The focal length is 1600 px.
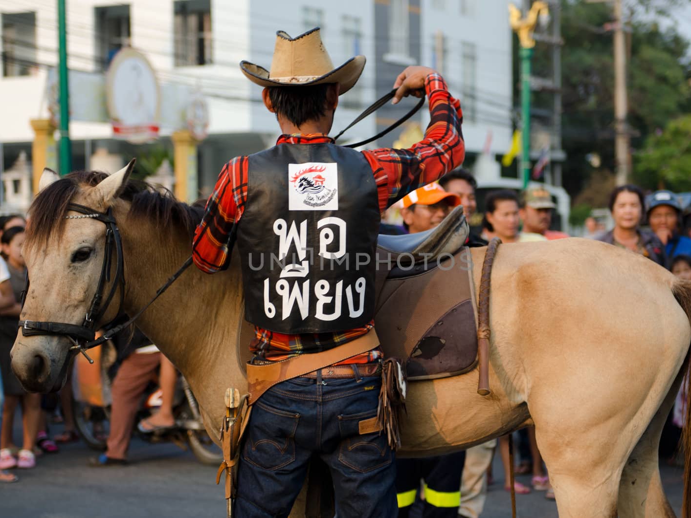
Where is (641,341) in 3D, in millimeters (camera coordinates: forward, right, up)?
(6186, 1146, -319)

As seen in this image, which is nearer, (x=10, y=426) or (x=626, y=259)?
(x=626, y=259)

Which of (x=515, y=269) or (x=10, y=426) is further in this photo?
(x=10, y=426)

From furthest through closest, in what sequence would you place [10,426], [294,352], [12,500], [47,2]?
[47,2]
[10,426]
[12,500]
[294,352]

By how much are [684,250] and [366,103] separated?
40188mm

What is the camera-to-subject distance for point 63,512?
11.9m

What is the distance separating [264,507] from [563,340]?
4.49ft

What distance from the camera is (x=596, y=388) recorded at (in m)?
6.09

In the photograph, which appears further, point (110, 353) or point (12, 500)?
point (110, 353)

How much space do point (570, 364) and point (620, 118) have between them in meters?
45.8

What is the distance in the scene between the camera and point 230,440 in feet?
19.0

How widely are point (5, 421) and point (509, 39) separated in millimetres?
54205

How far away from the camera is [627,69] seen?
245 ft

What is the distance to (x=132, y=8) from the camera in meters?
48.1

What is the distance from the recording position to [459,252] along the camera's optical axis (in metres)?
6.77

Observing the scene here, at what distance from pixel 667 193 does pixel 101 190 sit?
31.2 feet

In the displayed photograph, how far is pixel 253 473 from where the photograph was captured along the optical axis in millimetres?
5698

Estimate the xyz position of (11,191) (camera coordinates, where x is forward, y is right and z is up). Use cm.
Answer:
(4530, -944, 190)

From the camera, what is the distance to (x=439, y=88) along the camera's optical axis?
636 centimetres

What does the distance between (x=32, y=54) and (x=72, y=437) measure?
33993 millimetres

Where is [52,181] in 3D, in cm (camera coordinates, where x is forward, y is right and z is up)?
(646, -118, 31)

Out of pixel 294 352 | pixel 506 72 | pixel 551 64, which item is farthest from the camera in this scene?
pixel 551 64

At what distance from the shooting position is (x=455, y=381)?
636 centimetres
